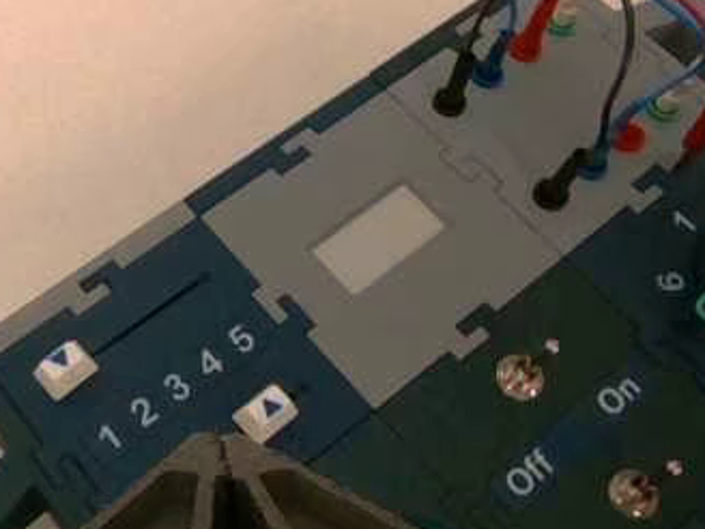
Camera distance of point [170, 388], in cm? 32.1 cm
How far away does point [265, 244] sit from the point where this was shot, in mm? 355 mm
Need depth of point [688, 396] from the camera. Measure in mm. 357 mm
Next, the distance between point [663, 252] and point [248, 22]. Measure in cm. 21.9 cm
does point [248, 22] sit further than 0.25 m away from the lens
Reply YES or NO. YES
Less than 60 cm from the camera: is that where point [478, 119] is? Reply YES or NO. YES
